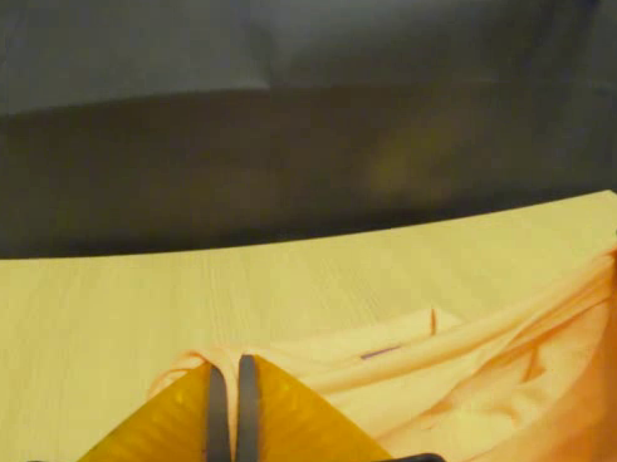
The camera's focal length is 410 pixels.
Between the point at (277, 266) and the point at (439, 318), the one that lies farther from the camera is the point at (277, 266).
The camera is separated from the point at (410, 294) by 385 mm.
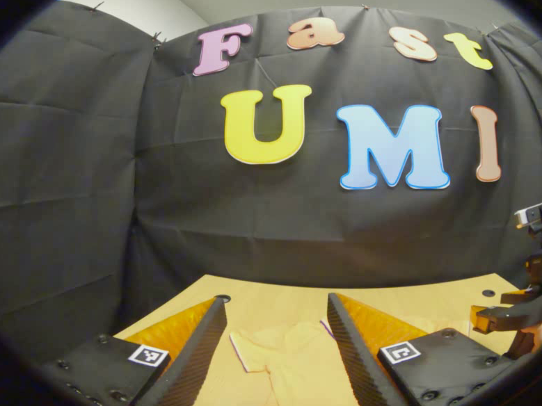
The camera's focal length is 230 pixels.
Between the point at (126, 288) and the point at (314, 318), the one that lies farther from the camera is the point at (126, 288).
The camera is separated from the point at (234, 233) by 821 mm.
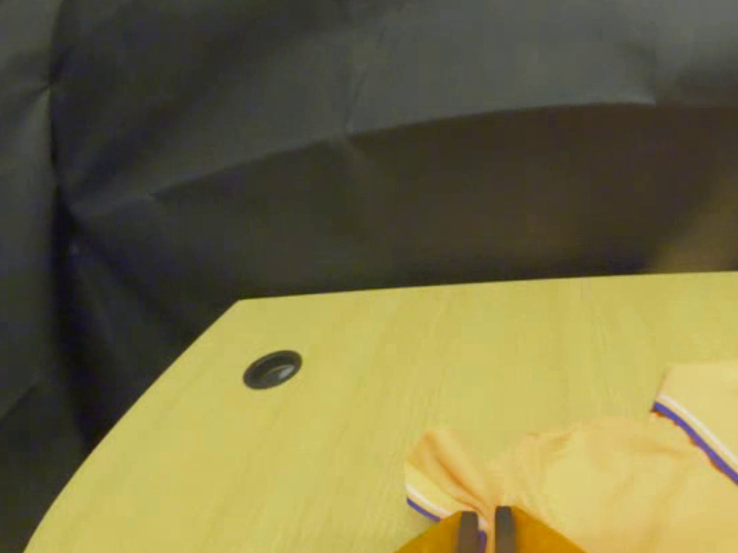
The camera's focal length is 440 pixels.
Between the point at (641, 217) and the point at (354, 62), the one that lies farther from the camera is the point at (354, 62).
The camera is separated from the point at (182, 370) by 412 mm.
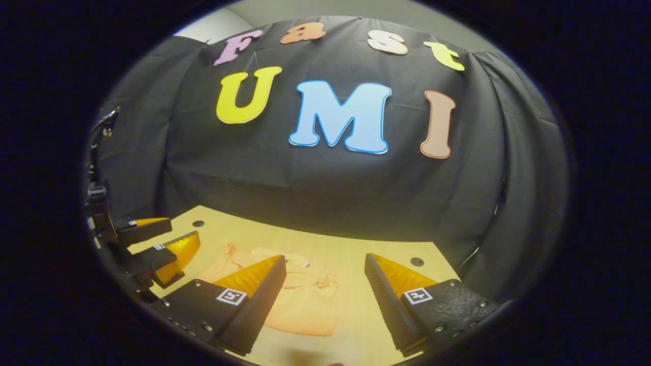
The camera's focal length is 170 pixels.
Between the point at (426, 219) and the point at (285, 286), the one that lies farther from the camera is the point at (426, 219).
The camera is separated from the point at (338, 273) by 409 mm.
